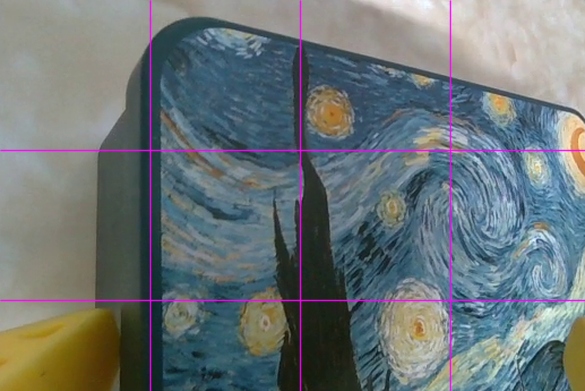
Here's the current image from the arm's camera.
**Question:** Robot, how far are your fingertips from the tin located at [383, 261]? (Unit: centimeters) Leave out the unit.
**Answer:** 1.9

